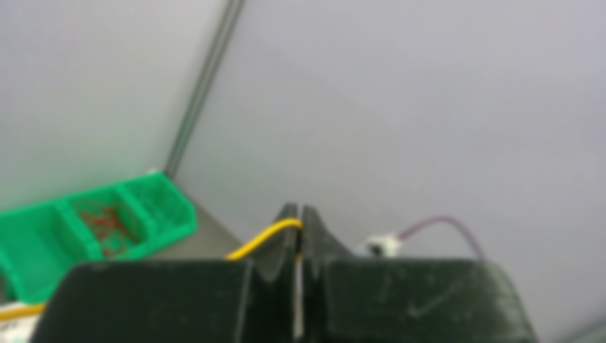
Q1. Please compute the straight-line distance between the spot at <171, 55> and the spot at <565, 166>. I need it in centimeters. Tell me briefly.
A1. approx 81.6 centimeters

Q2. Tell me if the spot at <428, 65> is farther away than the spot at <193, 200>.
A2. no

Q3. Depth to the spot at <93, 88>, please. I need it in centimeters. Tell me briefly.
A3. 57.1 centimeters.

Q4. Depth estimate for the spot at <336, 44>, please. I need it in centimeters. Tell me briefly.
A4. Approximately 65.9 centimeters.

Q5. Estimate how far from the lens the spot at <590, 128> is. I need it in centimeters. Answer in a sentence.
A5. The depth is 52.7 centimeters.

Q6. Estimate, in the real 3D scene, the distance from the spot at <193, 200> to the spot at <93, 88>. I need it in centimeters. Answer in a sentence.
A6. The distance is about 44.9 centimeters.

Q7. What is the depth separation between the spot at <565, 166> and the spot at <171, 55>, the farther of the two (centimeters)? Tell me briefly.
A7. Something like 11.9 centimeters.

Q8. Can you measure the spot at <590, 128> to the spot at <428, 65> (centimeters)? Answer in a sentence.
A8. They're about 29.4 centimeters apart.

